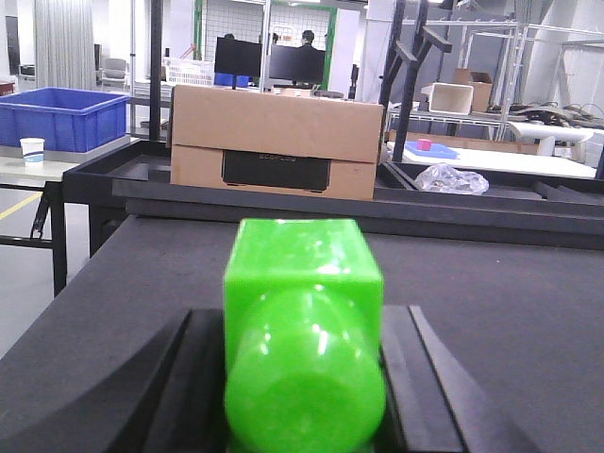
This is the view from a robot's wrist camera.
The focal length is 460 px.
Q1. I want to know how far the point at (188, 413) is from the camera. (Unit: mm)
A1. 82 mm.

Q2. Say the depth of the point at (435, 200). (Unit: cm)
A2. 129 cm.

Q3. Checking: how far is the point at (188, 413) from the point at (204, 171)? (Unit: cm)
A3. 100 cm.

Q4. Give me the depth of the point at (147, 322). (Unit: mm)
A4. 644 mm.

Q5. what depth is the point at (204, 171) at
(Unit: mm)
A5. 1056 mm.

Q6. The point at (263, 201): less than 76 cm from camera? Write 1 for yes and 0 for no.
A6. 0

